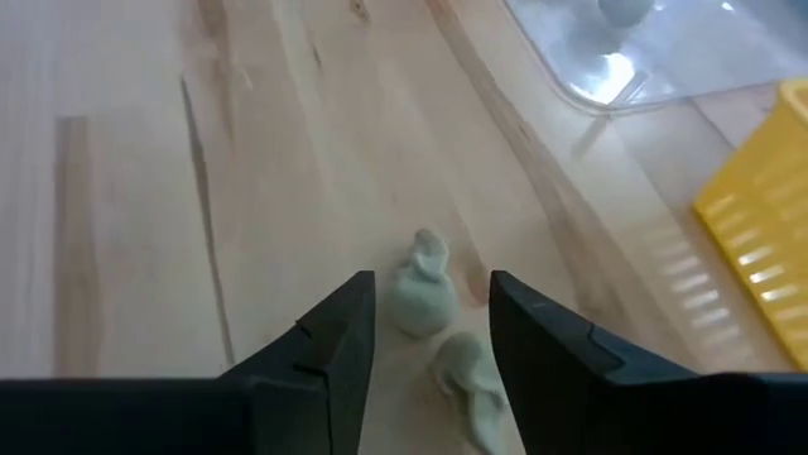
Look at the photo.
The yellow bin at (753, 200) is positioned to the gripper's right.
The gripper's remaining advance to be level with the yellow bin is 3.9 centimeters.
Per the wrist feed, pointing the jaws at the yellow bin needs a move up.
